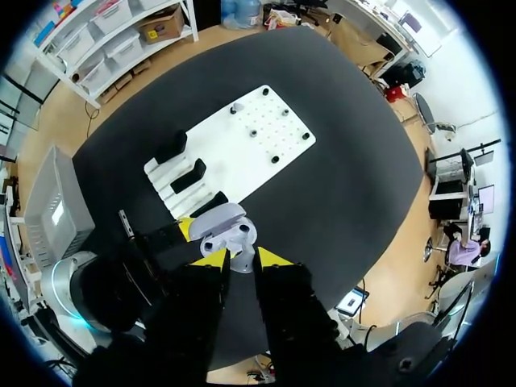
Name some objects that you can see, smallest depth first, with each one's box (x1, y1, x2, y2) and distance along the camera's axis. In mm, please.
1. white pegboard tray: [144, 85, 316, 218], 294 mm
2. cardboard box: [114, 73, 133, 91], 1016 mm
3. cardboard box: [132, 58, 152, 76], 1033 mm

